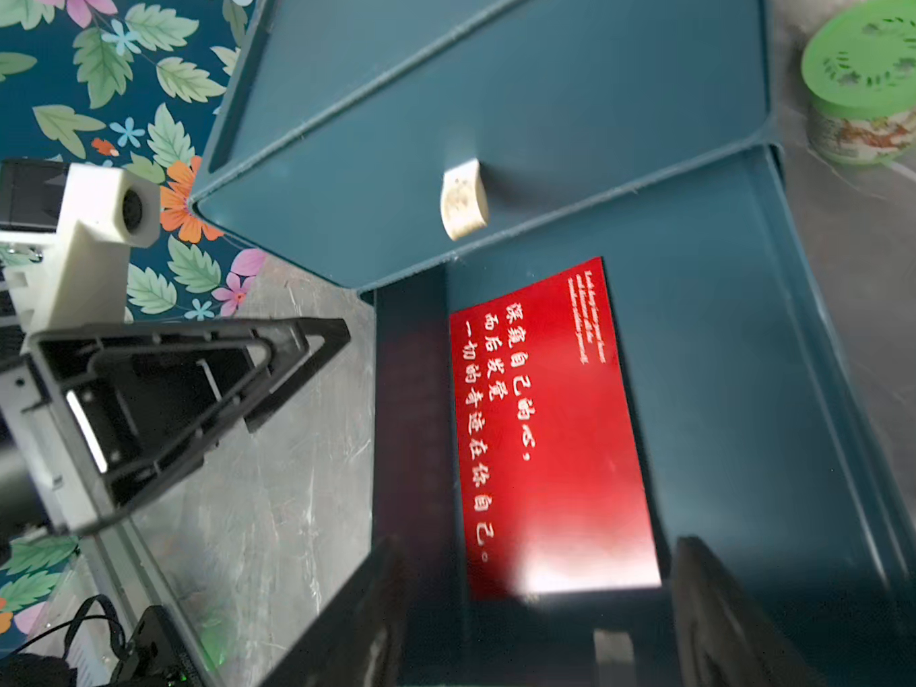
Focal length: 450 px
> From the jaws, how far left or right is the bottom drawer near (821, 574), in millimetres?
Right: 106 mm.
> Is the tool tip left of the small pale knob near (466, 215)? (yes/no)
No.
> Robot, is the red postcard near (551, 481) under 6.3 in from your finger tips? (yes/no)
Yes.
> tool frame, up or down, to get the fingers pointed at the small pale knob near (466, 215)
Up.
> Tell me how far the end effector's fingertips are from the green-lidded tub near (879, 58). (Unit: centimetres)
About 29.1 cm.
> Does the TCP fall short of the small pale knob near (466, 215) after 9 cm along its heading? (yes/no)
No.
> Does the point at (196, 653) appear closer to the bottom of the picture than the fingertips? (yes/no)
Yes.
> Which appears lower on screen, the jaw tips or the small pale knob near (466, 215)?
The jaw tips.
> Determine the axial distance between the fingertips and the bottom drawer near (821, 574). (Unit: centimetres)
About 4.1 cm.
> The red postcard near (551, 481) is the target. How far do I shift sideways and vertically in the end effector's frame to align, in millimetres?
Right: 17 mm; down: 77 mm.
